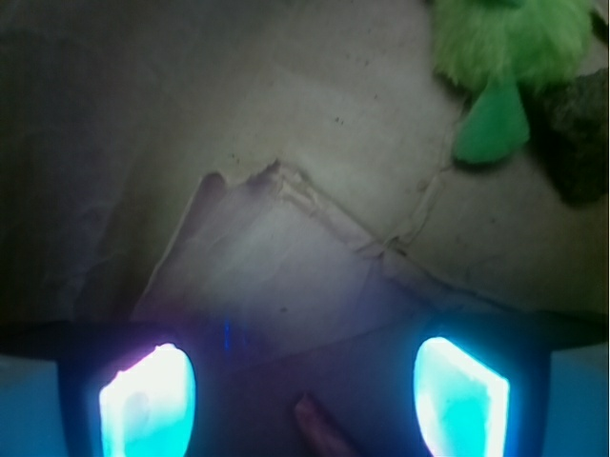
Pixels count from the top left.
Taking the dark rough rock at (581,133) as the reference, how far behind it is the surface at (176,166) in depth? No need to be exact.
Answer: approximately 3 cm
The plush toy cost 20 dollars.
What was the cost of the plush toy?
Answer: 20 dollars
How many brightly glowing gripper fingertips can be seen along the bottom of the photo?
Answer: There are two glowing fingertips.
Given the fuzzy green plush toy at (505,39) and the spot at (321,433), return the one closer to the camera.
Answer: the fuzzy green plush toy
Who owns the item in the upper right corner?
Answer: Can't tell from the photo
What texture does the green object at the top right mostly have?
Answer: Fuzzy, like plush fur
